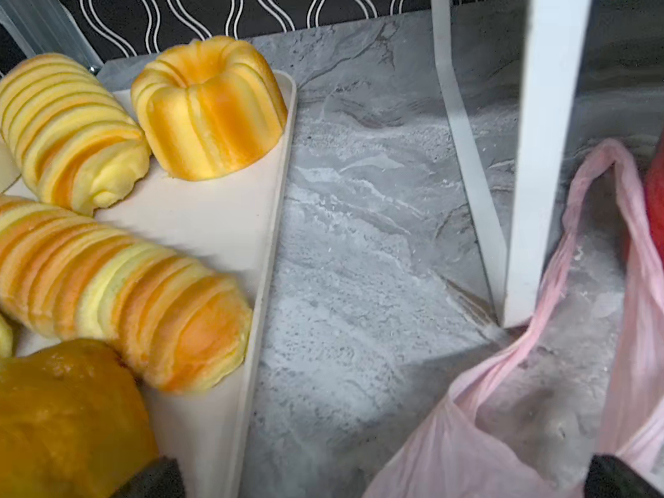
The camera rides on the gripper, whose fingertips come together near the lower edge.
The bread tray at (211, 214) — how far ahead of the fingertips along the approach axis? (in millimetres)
156 millimetres
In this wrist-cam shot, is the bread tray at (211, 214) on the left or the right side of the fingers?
Left
